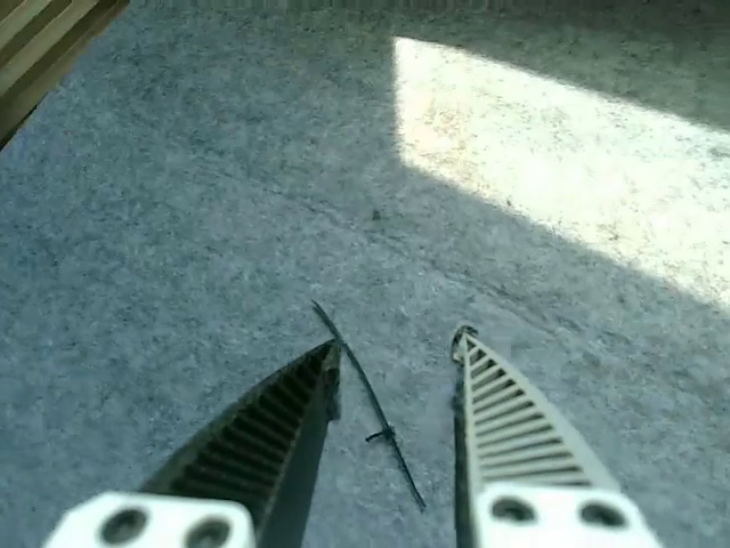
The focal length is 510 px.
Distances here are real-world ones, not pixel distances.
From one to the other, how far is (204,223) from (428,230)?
0.430ft

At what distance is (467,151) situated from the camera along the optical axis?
28.3cm

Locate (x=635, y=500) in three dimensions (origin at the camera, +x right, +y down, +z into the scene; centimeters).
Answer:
(11.1, 9.2, 21.0)

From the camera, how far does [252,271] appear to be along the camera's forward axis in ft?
0.931

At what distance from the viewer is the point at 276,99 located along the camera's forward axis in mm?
323

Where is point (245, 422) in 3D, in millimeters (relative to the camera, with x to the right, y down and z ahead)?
(-23, 29, 101)

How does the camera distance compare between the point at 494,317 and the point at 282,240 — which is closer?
the point at 494,317

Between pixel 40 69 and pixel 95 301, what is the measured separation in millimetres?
192

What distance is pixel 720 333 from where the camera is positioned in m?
0.224

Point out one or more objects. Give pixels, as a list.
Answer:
- cable tie (388, 434)

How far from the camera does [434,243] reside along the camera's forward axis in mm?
267

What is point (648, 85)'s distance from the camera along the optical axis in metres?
0.274

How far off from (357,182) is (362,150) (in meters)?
0.021

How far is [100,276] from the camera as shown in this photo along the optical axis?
0.998 ft

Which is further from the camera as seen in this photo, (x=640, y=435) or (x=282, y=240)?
(x=282, y=240)

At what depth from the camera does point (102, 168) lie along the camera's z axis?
0.333m

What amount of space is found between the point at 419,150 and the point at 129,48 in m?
0.231

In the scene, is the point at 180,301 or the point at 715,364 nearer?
the point at 715,364
